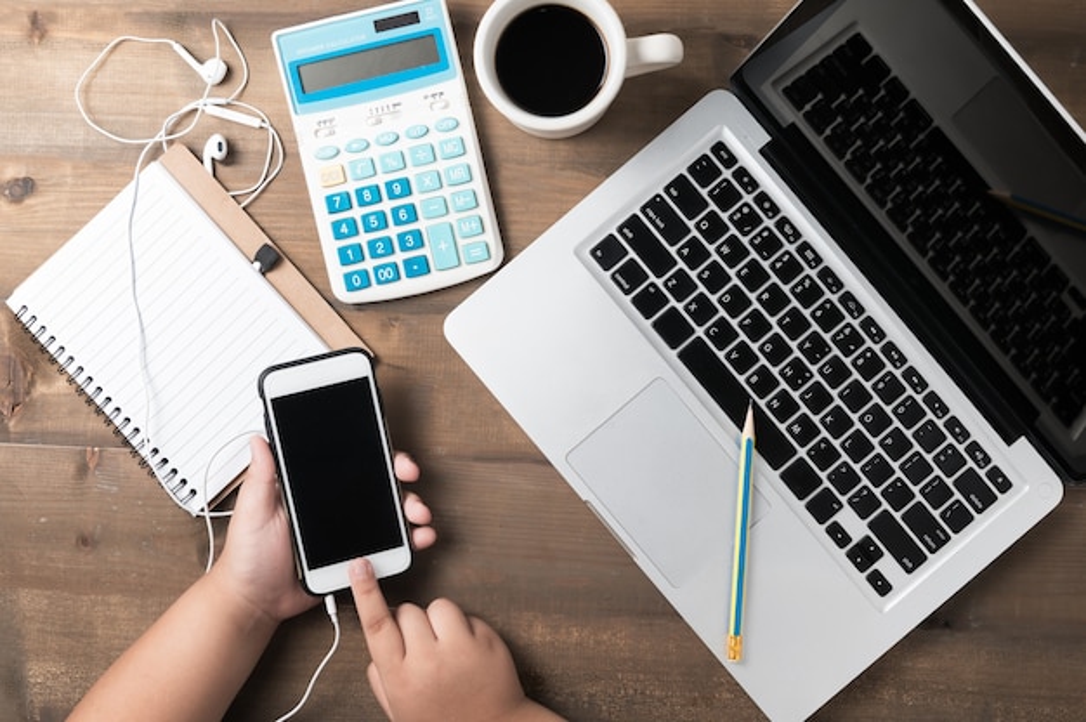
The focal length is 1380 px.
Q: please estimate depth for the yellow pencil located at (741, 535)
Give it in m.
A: Approx. 0.814 m.
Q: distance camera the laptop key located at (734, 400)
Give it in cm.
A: Approx. 82.3 cm.
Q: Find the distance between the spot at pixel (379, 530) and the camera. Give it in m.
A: Approx. 0.835 m.
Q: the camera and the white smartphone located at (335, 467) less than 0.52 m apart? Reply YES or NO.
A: NO.
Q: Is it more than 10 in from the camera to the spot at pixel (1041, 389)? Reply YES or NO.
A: YES.
